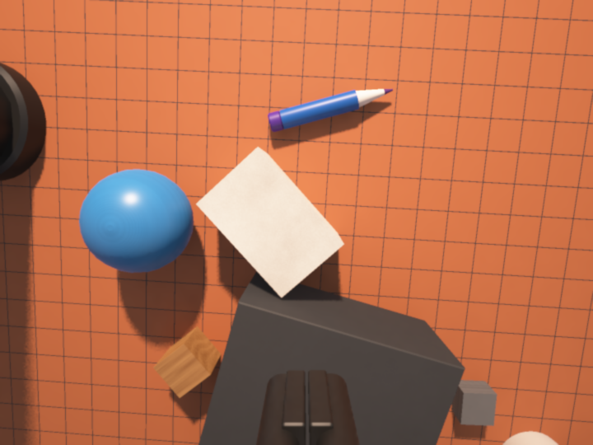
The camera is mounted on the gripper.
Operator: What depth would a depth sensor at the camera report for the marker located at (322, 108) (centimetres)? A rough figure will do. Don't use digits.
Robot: Twenty-three centimetres
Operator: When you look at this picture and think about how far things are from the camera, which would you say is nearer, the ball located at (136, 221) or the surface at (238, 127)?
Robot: The ball located at (136, 221)
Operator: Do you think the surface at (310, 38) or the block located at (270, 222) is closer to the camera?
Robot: The block located at (270, 222)
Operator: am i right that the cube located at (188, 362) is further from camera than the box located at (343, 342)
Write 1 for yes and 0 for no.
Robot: 1
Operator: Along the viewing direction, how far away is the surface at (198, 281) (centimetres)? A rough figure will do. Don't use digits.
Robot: Twenty-six centimetres
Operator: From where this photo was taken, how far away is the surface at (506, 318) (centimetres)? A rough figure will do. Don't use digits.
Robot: Twenty-six centimetres
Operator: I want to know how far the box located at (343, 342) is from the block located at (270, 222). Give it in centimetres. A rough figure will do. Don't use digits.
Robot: Eight centimetres
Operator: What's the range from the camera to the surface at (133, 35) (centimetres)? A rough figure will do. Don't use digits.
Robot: Twenty-four centimetres
